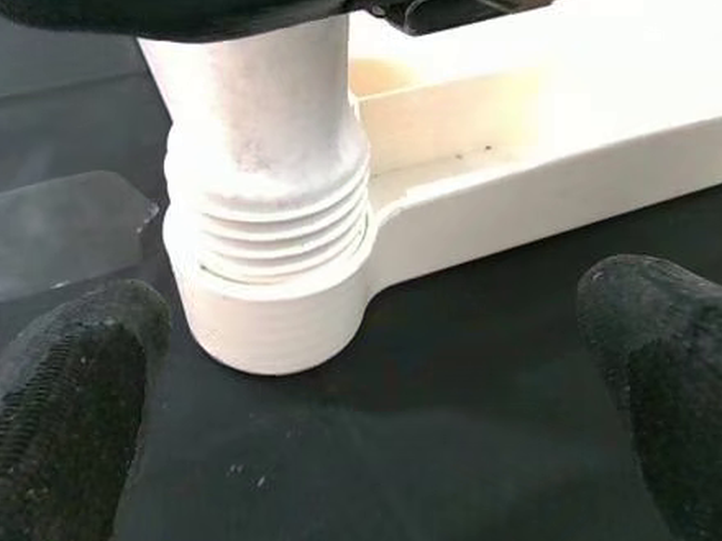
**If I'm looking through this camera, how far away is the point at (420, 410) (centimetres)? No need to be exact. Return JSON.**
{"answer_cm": 18}

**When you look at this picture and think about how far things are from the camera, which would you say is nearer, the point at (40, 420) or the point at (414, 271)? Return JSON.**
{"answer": "point at (40, 420)"}

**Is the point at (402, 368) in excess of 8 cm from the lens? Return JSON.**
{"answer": true}

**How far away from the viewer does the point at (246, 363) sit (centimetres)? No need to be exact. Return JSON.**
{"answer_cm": 18}

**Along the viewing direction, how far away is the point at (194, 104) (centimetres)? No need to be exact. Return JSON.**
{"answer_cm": 14}

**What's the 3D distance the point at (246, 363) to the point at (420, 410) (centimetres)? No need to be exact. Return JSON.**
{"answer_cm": 5}

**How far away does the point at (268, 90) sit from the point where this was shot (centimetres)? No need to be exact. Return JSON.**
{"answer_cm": 13}

